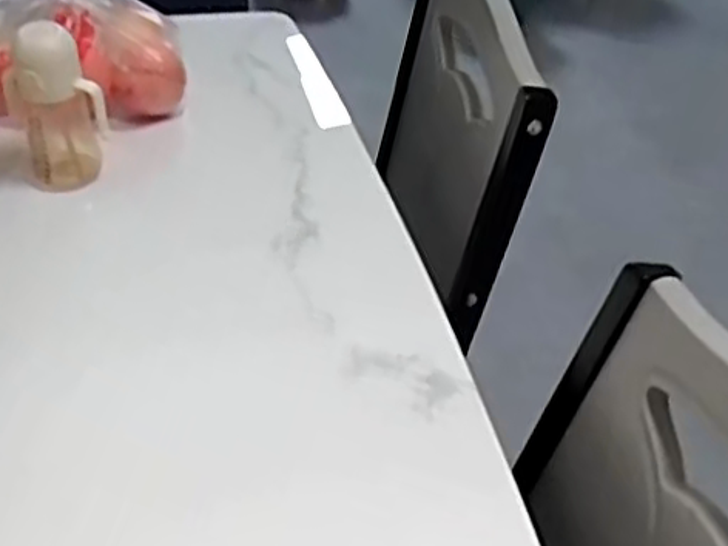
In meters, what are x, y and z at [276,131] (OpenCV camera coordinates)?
(-0.102, -0.166, 1.095)

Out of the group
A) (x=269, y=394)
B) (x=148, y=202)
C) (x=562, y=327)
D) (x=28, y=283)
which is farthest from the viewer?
(x=562, y=327)

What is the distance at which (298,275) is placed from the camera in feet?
3.06

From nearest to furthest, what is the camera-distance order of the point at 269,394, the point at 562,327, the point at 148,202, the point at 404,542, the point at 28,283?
the point at 404,542 < the point at 269,394 < the point at 28,283 < the point at 148,202 < the point at 562,327

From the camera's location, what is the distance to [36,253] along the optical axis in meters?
0.96

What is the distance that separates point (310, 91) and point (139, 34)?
0.21 m

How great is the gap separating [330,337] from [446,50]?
1.512 feet

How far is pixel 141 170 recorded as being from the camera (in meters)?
1.08

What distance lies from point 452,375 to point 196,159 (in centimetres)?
45.5

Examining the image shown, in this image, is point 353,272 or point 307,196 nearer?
point 353,272

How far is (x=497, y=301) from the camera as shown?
6.441 ft

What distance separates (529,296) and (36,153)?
47.97 inches

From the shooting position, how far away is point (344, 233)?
0.95 metres

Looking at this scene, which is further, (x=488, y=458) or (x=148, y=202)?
(x=148, y=202)

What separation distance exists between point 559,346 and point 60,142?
124.4 centimetres

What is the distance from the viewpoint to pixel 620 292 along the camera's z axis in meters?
0.72

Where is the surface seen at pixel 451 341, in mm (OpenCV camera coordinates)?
(78, 62, 845)

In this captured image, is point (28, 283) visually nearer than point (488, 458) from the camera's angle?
No

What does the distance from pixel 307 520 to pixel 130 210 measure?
45.0 centimetres

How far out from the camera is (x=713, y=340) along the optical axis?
2.106ft

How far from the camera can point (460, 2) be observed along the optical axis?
1144mm

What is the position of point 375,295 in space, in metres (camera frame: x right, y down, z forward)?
(0.011, 0.021, 0.896)

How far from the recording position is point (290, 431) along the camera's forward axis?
81.3 cm
